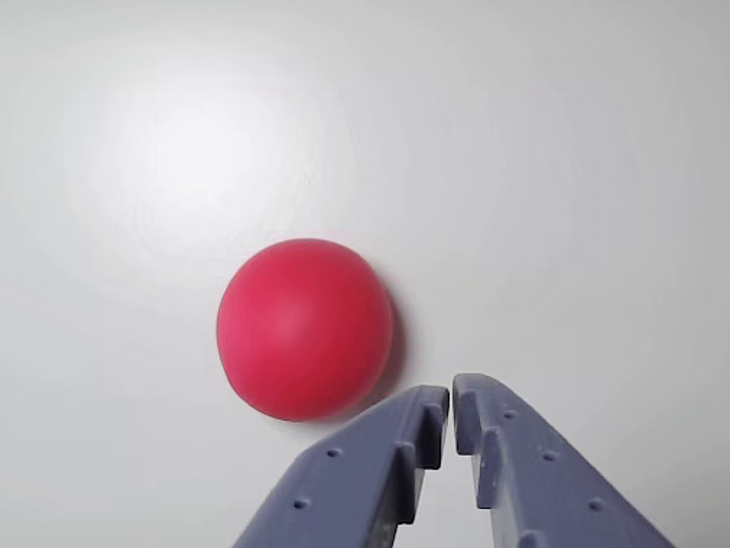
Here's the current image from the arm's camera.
> Measure the bench at <171, 80> to the red ball at <307, 328>, straight line.
A: 133 mm
B: 49 mm
C: 80 mm
D: 29 mm
A: 133 mm
> Which sits in front relative to the camera, the red ball at <307, 328> or the bench at <171, 80>?
A: the bench
B: the red ball
B: the red ball
> From this vantage point, how far off is point <636, 145>?
A: 145 mm
B: 299 mm
B: 299 mm
> In this picture, how far from the camera is point <383, 344>?
A: 459 mm
B: 253 mm
B: 253 mm
> What distance separates point <652, 6> from point <168, 146>?
A: 211 mm
B: 336 mm
A: 211 mm
> I want to know how far point <236, 96> is from the camera.
A: 1872 mm
B: 557 mm
C: 304 mm
D: 1021 mm
C: 304 mm
> Please tell me the depth of point <80, 146> as seen from the camera.
A: 304 mm
B: 580 mm
A: 304 mm
